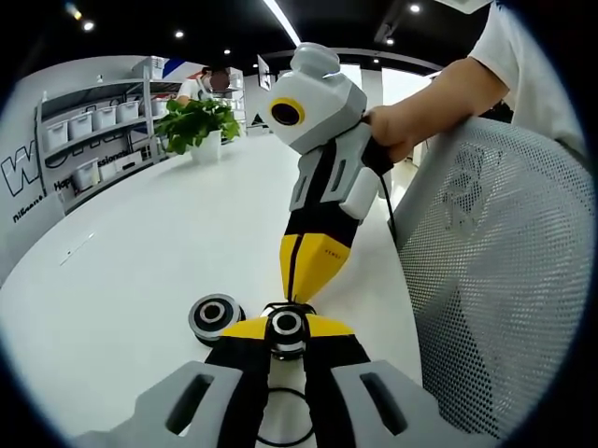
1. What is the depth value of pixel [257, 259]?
21.0 cm
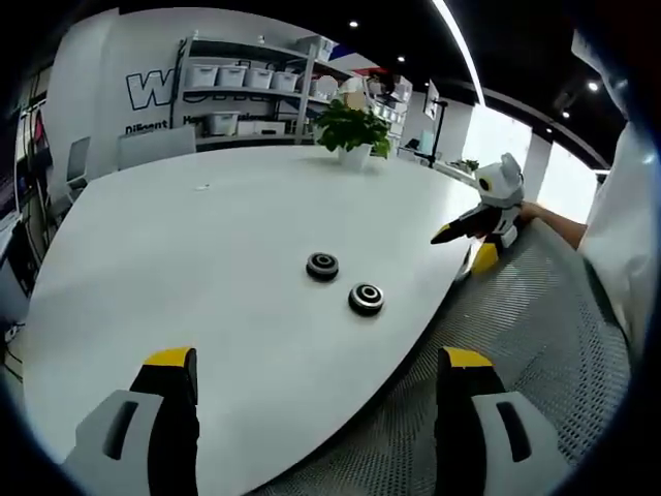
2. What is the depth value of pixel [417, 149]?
192.8 cm
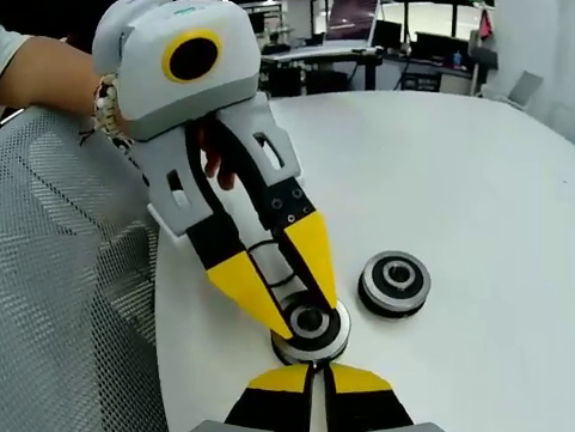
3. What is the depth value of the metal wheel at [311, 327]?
12.2 cm
